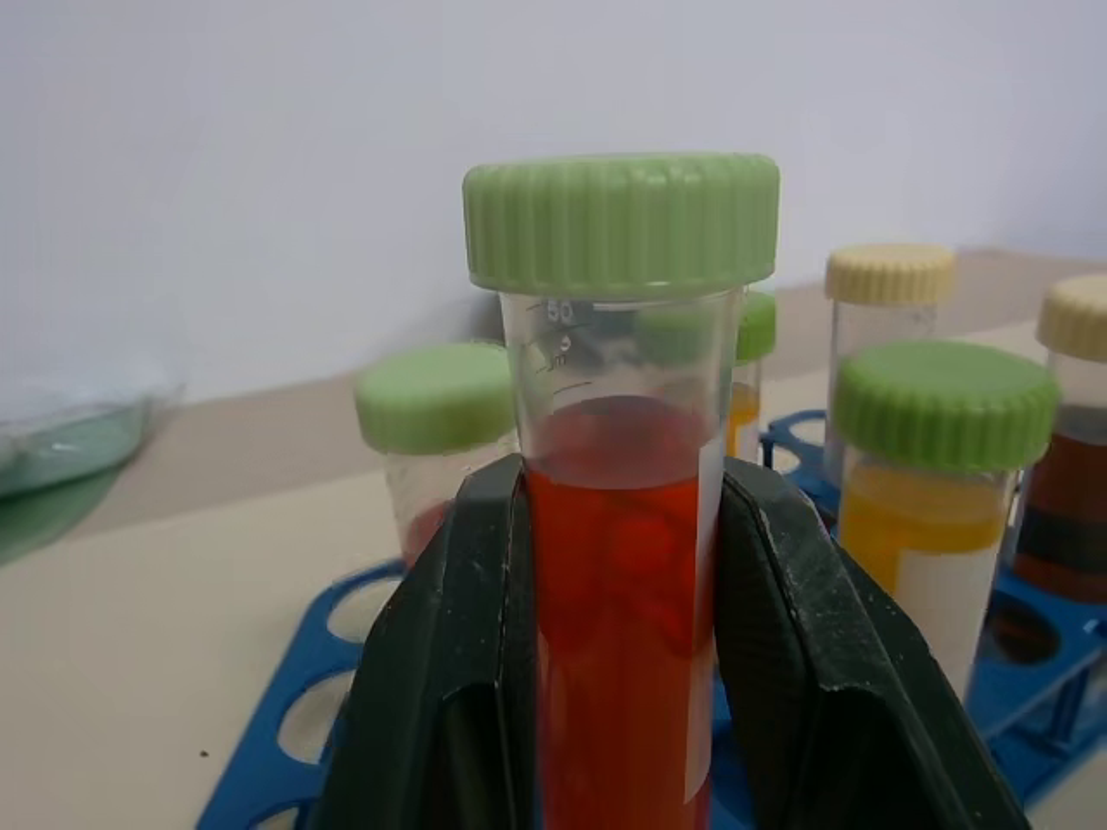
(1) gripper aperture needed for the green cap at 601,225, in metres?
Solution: Probably around 0.013 metres.
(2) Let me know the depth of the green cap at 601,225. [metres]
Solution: It's 0.063 metres away.
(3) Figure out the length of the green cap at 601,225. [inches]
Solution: My estimate is 1.3 inches.
